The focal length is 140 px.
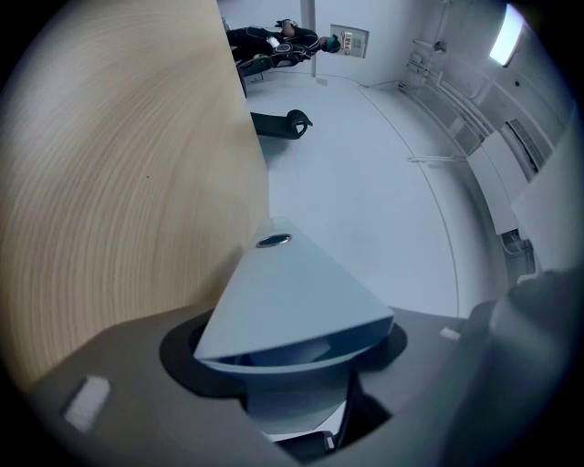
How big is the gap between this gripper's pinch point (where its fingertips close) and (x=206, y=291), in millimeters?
189

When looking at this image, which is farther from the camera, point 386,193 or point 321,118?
point 321,118

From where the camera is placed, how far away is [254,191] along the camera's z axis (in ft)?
1.85

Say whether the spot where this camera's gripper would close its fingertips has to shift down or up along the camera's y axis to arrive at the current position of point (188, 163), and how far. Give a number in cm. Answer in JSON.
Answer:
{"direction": "up", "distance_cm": 16.4}

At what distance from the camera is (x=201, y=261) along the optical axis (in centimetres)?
20.8

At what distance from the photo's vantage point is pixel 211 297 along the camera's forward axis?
218 mm

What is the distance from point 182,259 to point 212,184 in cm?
16.5

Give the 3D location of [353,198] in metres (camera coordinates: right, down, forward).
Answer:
(0.428, -0.223, 0.859)

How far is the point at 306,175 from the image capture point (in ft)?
3.06

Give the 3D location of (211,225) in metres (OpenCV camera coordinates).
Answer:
(-0.153, -0.011, 0.248)

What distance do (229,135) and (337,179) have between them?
77.5 cm

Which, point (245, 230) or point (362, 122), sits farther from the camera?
point (362, 122)

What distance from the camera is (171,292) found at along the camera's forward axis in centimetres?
13.4

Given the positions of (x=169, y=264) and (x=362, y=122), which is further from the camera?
(x=362, y=122)

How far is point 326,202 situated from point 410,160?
0.98 m

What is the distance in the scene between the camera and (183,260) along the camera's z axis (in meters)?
0.17

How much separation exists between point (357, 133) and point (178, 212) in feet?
4.84

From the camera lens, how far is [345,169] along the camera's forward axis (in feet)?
3.05

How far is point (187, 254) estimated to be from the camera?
177mm

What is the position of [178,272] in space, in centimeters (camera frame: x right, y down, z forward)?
(-15.2, 5.6, 15.4)

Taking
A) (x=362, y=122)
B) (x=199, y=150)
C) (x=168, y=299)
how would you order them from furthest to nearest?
(x=362, y=122) → (x=199, y=150) → (x=168, y=299)

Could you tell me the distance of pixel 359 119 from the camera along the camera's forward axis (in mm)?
1113

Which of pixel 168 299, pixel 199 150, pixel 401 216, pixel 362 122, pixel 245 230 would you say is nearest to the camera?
pixel 168 299

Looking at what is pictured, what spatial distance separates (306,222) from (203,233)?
669 millimetres

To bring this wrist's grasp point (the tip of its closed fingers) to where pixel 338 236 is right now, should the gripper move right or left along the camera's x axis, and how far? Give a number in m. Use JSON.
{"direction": "right", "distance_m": 0.288}

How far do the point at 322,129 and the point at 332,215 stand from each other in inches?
34.05

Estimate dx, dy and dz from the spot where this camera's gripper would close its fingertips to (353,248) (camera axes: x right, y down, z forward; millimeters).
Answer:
(372, 48, 661)
